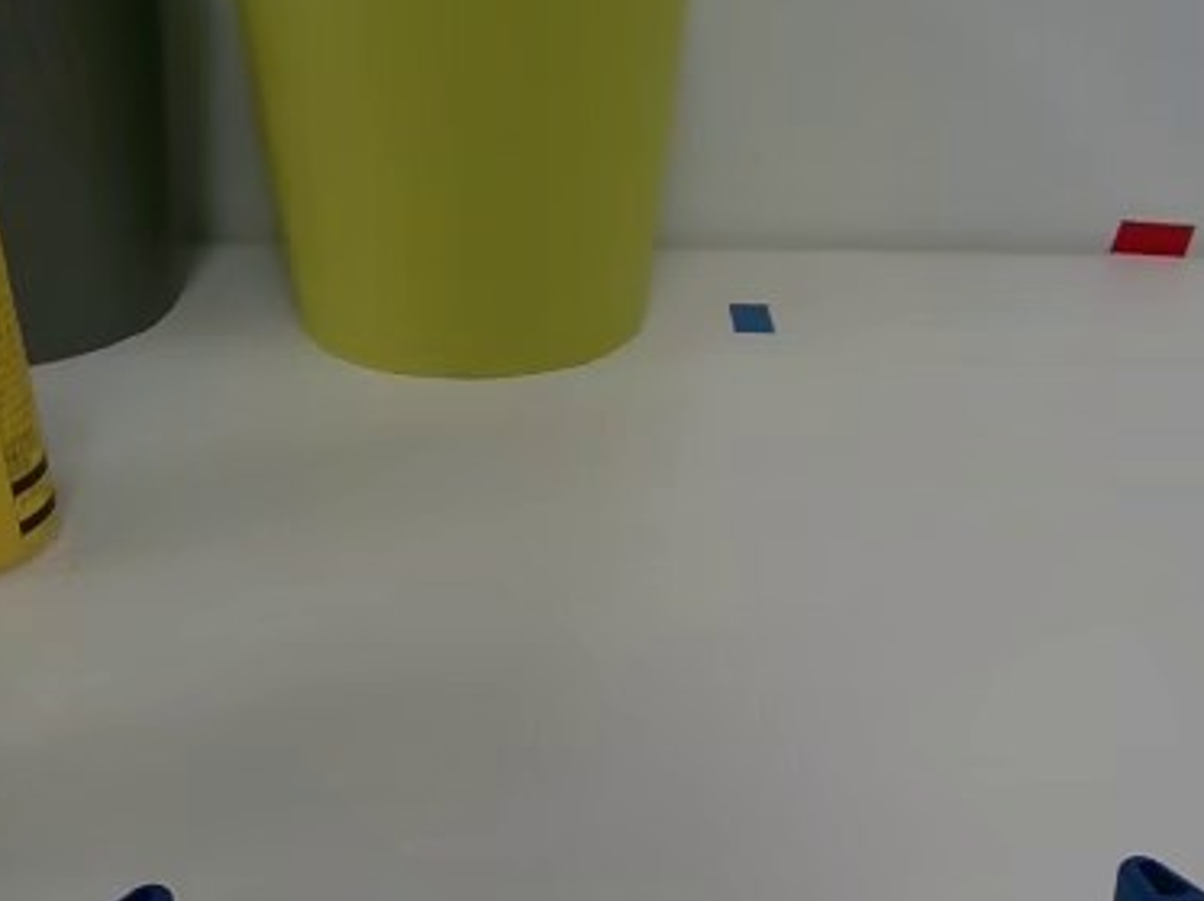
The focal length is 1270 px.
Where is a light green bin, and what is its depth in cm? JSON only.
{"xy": [459, 17], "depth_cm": 44.2}
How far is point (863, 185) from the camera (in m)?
0.68
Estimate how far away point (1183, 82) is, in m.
0.66
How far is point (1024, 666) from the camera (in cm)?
36.8
